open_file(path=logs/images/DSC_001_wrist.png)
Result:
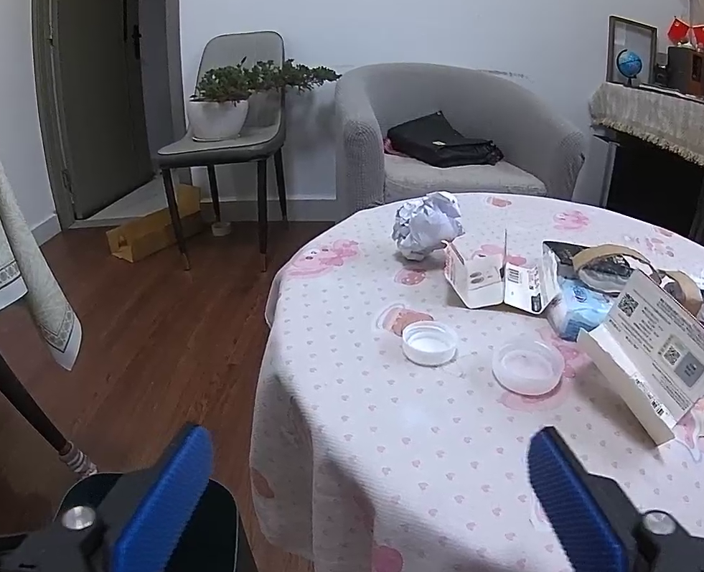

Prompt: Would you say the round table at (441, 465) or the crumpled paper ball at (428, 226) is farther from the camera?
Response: The crumpled paper ball is further.

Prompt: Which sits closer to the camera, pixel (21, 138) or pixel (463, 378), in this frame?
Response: Pixel (463, 378) is the nearer one.

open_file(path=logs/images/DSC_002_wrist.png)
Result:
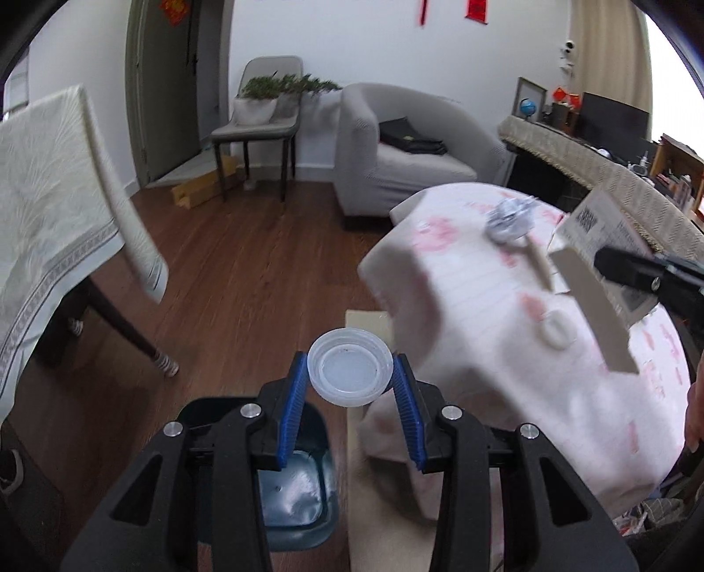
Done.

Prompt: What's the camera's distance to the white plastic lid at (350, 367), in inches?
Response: Maybe 4.9 in.

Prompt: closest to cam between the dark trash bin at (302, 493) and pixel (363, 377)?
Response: Pixel (363, 377), by the look of it.

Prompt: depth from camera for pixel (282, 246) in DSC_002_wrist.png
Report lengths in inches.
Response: Estimated at 42.7 in.

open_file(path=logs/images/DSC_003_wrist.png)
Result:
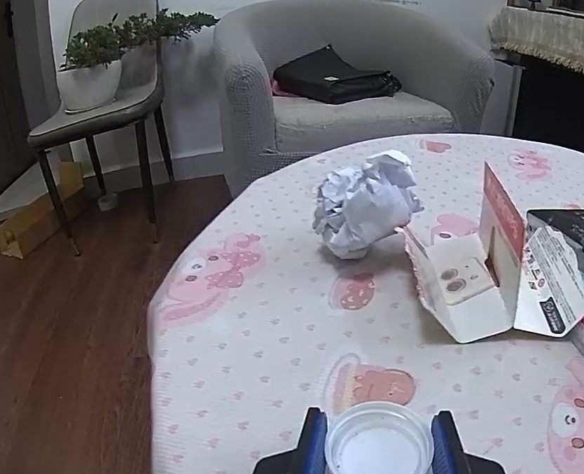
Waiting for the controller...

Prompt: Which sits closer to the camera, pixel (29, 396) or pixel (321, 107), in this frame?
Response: Should be pixel (29, 396).

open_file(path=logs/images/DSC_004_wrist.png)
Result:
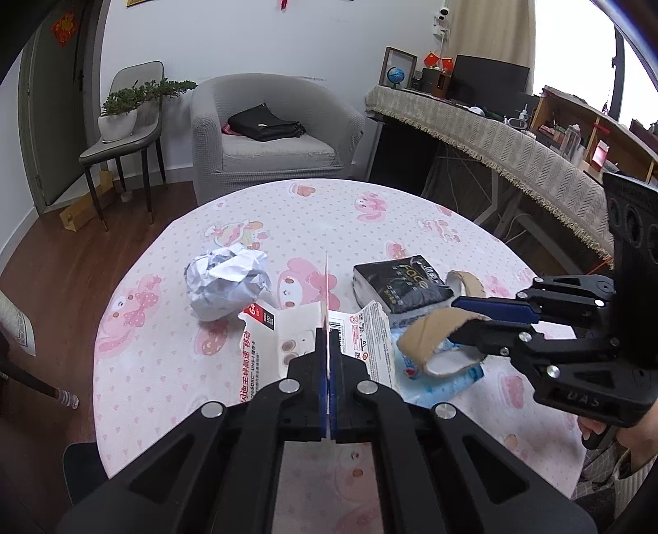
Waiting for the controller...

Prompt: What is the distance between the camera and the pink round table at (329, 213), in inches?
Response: It's about 11.1 in away.

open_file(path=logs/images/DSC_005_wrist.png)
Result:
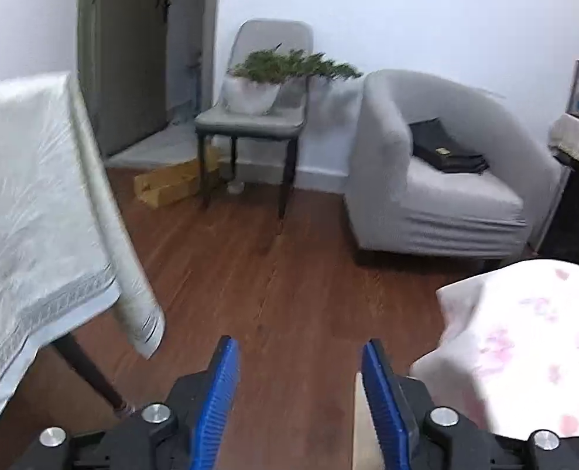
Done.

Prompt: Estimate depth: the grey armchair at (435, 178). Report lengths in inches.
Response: Approximately 44.6 in.

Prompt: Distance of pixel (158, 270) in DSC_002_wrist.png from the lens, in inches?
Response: Approximately 16.2 in.

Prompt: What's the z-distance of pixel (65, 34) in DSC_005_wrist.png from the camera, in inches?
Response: Its depth is about 58.1 in.

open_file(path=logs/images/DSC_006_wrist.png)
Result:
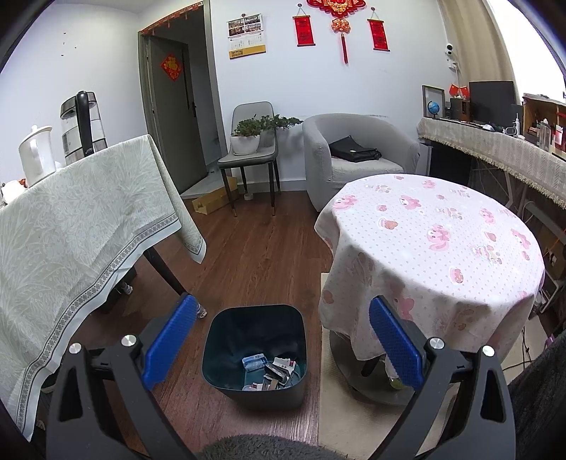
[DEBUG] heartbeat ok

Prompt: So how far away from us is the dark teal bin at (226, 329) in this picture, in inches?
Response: The camera is 20.8 in from the dark teal bin at (226, 329).

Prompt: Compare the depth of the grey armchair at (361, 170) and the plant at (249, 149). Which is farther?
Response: It would be the plant.

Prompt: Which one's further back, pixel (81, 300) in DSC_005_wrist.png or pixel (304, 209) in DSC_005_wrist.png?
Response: Pixel (304, 209) in DSC_005_wrist.png, it's more distant.

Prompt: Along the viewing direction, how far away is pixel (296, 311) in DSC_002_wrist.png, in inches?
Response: It's about 33.1 in away.

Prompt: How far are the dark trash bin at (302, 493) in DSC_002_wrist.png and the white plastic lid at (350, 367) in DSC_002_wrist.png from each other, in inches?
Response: It's about 20.4 in.

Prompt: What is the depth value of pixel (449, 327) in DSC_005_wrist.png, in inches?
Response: Looks like 16.2 in.

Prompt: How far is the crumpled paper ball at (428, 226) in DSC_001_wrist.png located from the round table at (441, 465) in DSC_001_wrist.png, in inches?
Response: Looks like 7.4 in.

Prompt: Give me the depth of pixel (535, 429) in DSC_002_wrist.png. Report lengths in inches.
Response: Depth: 2.4 in.

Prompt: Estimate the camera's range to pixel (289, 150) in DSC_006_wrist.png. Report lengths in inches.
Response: The camera is 69.7 in from pixel (289, 150) in DSC_006_wrist.png.

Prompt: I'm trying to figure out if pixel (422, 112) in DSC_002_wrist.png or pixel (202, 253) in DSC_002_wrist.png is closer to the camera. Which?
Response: That would be pixel (202, 253) in DSC_002_wrist.png.

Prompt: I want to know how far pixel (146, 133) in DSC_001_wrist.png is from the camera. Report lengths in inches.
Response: About 104.3 in.

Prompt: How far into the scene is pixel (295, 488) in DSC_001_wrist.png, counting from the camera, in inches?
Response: Approximately 11.0 in.

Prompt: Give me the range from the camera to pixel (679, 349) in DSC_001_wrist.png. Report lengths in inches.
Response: 7.1 in, roughly.

